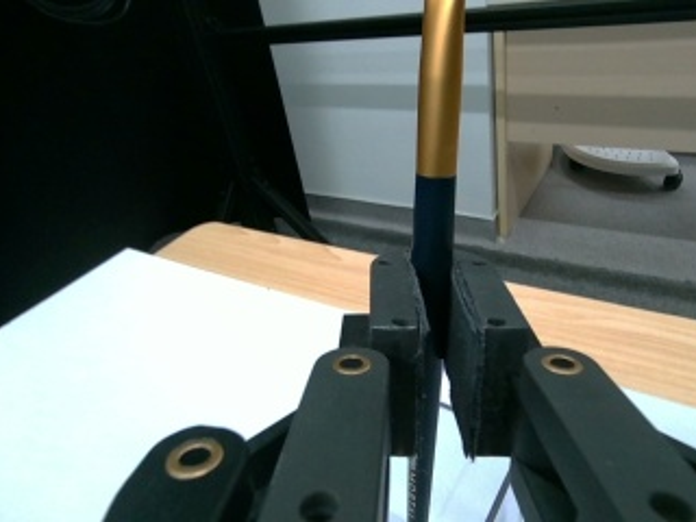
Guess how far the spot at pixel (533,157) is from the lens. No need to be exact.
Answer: 62 inches or so.
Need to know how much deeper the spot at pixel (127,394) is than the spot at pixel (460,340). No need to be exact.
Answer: Just about 10 inches.
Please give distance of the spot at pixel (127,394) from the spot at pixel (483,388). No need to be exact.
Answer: My estimate is 13 inches.
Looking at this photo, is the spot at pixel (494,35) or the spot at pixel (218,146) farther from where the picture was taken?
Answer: The more distant is the spot at pixel (218,146).
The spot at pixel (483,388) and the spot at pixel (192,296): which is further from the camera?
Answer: The more distant is the spot at pixel (192,296).
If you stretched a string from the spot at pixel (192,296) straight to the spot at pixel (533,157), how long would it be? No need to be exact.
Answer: That's roughly 56 inches.
